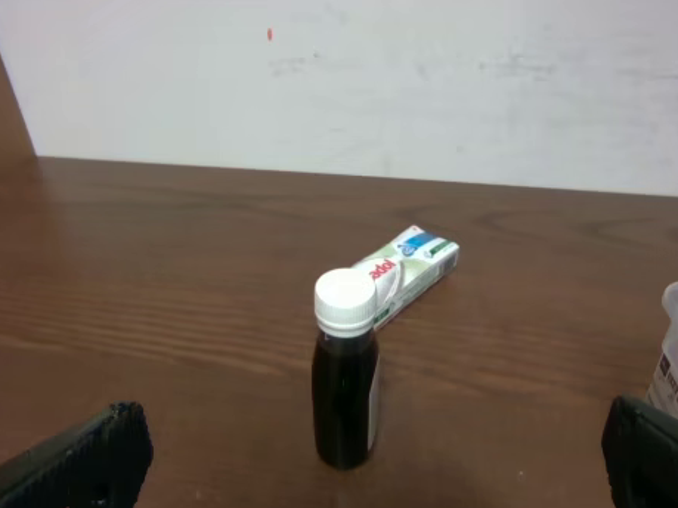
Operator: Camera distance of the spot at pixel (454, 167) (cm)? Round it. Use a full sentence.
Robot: The distance between the lens and the spot at pixel (454, 167) is 59 cm.
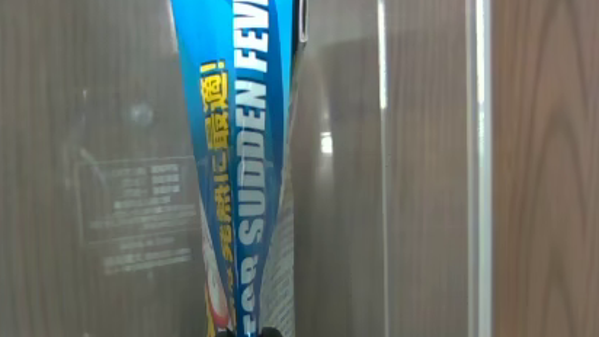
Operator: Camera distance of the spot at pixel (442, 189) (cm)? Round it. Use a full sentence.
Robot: The distance between the lens and the spot at pixel (442, 189) is 28 cm.
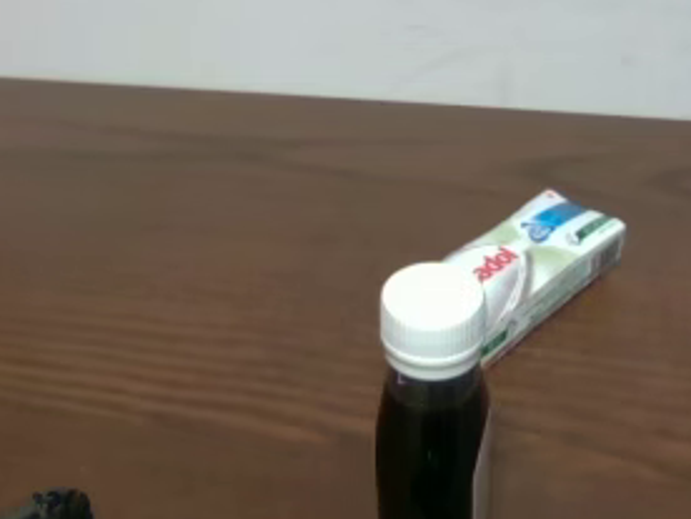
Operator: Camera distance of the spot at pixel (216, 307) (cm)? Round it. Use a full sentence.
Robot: The distance between the lens and the spot at pixel (216, 307) is 42 cm.
